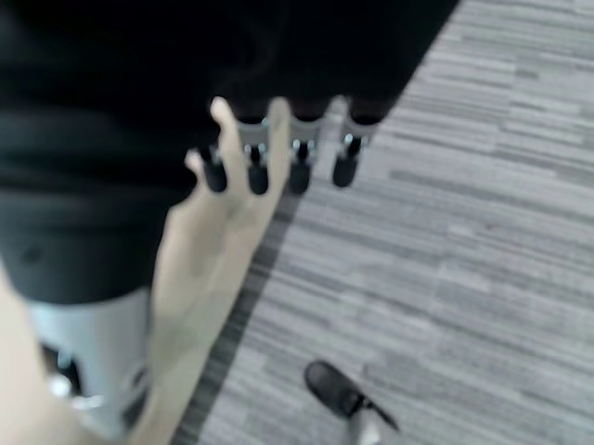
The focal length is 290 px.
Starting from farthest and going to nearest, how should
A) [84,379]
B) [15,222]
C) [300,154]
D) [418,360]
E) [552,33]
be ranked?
[552,33], [418,360], [300,154], [84,379], [15,222]

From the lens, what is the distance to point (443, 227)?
638mm

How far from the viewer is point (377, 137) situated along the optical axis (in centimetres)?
75.2

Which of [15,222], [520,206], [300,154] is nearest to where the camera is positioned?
[15,222]

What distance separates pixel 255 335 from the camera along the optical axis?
0.621 meters

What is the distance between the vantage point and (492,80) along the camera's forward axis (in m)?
0.764

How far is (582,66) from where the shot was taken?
749mm

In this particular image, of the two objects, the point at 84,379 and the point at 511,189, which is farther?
the point at 511,189

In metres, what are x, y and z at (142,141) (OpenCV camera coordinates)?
(-0.031, -0.021, 0.065)

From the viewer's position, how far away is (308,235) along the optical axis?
2.238ft

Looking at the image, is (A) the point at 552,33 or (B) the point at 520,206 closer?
(B) the point at 520,206

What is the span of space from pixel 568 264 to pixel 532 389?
0.843ft

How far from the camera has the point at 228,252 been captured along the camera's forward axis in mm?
518

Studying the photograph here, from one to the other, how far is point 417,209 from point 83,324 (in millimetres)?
689

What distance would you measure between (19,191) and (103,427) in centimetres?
11.6

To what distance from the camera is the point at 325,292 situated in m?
0.628

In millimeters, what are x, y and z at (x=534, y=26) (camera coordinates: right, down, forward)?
(720, -604, 824)

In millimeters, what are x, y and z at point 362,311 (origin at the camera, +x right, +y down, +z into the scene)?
(163, 155, 601)

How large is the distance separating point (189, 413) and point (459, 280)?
60.6 cm

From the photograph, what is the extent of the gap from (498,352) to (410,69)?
0.640m

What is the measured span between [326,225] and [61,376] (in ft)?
2.037

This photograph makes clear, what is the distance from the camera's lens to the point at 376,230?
0.659 meters

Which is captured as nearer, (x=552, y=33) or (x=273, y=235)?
(x=273, y=235)
